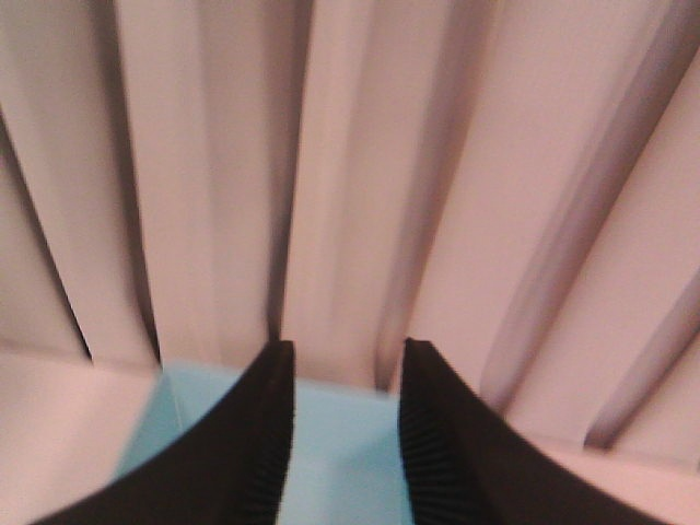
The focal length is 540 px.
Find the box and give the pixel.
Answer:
[338,438]

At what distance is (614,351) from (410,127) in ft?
0.86

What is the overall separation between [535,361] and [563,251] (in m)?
0.13

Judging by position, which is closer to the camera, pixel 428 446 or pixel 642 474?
pixel 428 446

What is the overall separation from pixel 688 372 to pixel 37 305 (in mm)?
630

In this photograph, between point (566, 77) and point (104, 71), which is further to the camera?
point (104, 71)

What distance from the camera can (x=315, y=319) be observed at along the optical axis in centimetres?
50.3

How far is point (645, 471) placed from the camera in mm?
564

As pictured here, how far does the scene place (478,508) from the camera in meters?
0.06

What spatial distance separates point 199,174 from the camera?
39.4 centimetres

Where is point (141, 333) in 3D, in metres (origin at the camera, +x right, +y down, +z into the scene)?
(-0.214, 0.087, 0.565)

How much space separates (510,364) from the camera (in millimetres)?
541

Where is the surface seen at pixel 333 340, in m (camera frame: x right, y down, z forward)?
(-0.013, 0.089, 0.527)

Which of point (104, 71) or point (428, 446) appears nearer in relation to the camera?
point (428, 446)

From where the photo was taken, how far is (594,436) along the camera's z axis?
577 mm

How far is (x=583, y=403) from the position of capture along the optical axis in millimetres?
515

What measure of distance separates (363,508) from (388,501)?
0.083ft

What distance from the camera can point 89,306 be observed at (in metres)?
0.53
